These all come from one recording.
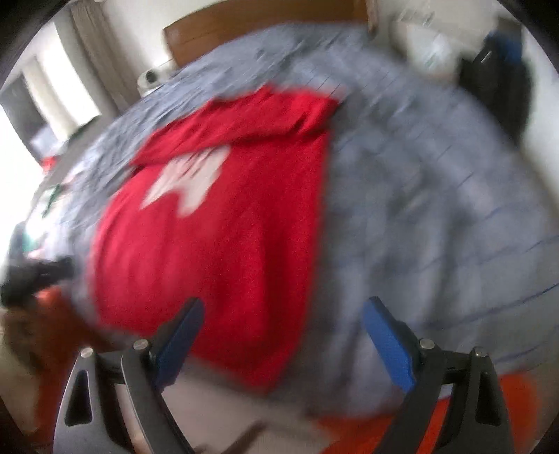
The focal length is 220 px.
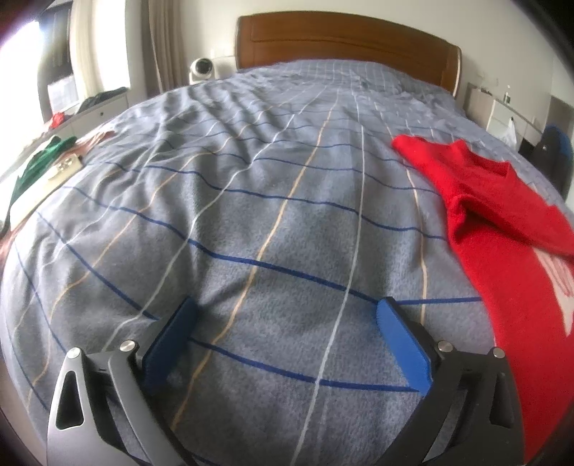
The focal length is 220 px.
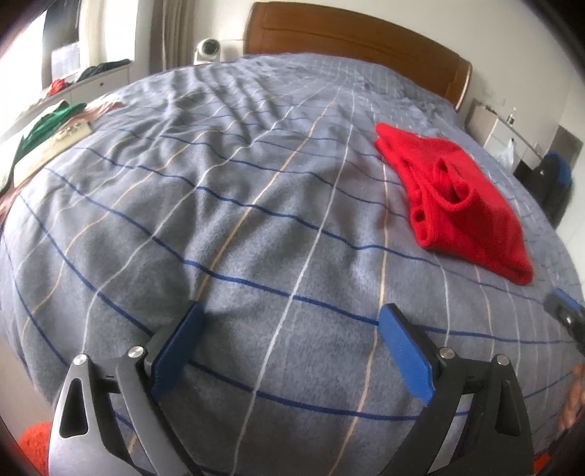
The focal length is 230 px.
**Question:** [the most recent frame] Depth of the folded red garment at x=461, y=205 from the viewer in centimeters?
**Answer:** roughly 11.5 cm

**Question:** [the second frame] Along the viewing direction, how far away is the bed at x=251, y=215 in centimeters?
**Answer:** roughly 12.0 cm

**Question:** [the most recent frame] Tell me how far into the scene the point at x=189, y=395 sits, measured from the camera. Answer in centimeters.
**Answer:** roughly 6.8 cm

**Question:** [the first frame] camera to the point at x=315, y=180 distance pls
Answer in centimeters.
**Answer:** roughly 20.1 cm

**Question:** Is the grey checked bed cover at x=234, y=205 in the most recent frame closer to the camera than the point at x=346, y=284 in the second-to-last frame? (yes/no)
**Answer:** no

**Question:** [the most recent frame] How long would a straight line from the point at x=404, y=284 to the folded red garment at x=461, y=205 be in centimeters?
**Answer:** roughly 6.7 cm

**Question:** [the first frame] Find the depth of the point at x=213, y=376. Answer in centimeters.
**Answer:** roughly 13.8 cm

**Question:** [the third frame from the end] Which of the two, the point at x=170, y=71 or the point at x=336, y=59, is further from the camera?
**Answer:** the point at x=170, y=71

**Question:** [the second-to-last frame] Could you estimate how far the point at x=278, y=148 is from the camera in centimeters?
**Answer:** roughly 18.7 cm

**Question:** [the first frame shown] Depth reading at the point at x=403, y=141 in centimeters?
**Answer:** roughly 22.9 cm

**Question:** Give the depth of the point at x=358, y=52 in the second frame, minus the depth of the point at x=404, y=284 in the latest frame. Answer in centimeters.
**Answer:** 90.3 cm

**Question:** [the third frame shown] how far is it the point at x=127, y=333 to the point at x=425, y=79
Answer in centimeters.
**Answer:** roughly 181.6 cm

